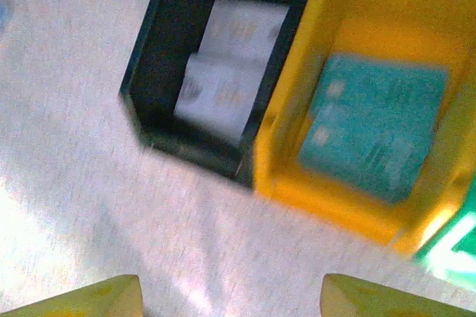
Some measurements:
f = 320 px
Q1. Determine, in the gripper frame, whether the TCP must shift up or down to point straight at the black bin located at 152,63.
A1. In the tool frame, the vertical direction toward the black bin located at 152,63 is up.

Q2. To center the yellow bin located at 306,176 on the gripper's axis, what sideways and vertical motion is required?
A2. Go 6.3 cm to the right and 4.4 cm down.

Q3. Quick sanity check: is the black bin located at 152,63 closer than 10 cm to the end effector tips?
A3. No.

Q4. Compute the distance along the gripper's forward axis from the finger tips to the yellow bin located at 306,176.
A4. About 16.1 cm along the axis.

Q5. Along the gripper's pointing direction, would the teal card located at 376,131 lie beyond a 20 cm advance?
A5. No.

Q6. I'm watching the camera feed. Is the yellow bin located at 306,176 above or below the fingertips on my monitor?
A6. The yellow bin located at 306,176 appears above the fingertips in the image.

